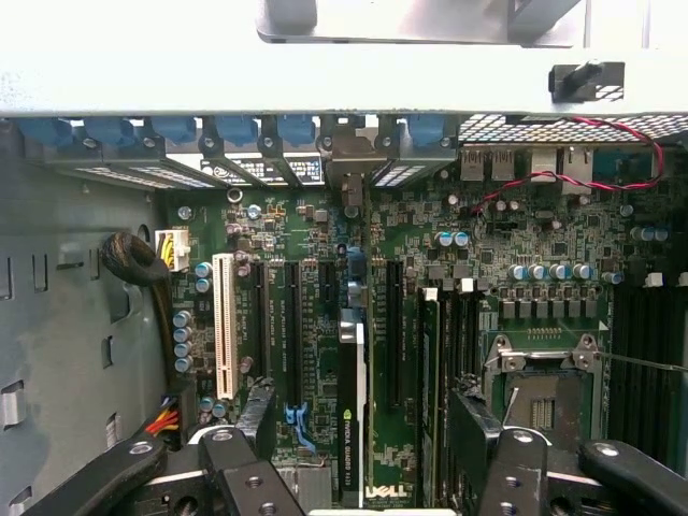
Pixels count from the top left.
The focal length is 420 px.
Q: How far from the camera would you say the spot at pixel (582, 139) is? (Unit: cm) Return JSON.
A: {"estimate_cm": 21.5}
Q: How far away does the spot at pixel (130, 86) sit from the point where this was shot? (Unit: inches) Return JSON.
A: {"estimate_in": 4.1}
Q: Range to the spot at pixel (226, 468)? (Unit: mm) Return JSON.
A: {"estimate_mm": 84}
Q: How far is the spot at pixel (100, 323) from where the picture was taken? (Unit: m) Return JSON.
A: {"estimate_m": 0.195}
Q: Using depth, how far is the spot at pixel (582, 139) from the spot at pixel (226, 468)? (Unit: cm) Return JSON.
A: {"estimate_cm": 22.3}
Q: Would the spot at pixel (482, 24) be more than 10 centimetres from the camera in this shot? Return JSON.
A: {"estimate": true}
